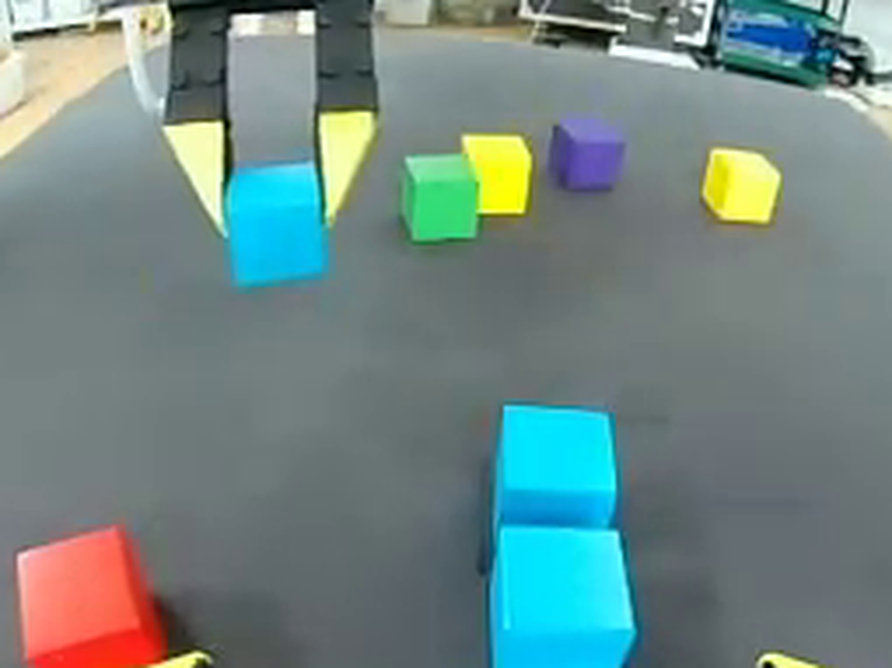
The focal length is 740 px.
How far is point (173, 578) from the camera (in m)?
0.18
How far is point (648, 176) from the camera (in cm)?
41.7
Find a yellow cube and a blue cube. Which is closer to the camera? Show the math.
Yellow cube: pixel (743, 180), depth: about 37.1 cm
Blue cube: pixel (564, 624), depth: about 15.7 cm
Compare the depths: 15.7 < 37.1
Closer to the camera: blue cube
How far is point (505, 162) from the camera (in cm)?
34.3
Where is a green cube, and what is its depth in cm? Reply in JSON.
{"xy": [439, 180], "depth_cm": 31.7}
